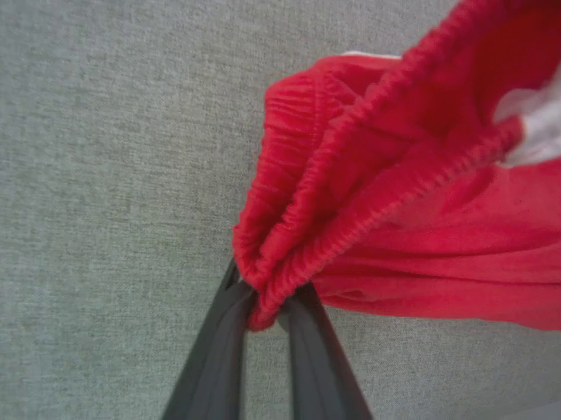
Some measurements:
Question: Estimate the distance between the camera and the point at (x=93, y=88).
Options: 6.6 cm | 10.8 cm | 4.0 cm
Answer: 10.8 cm

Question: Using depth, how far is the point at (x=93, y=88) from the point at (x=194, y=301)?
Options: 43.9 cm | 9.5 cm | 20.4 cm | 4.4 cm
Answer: 9.5 cm

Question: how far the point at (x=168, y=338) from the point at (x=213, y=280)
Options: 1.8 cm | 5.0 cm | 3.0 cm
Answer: 3.0 cm

